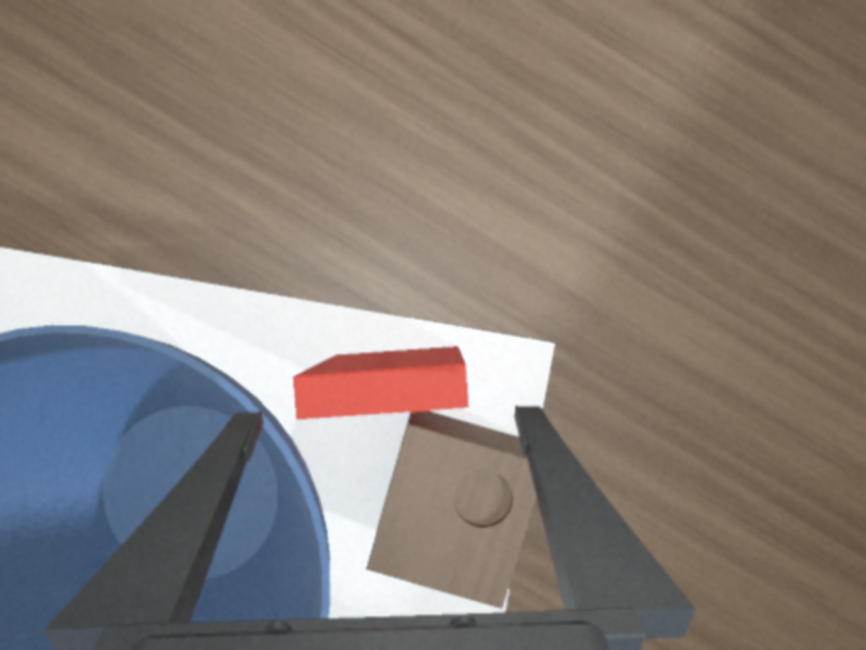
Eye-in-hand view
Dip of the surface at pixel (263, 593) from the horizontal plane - 58 degrees
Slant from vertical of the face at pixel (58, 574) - 32 degrees
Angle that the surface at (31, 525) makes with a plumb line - 30 degrees
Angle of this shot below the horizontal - 87 degrees
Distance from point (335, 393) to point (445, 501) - 8 centimeters
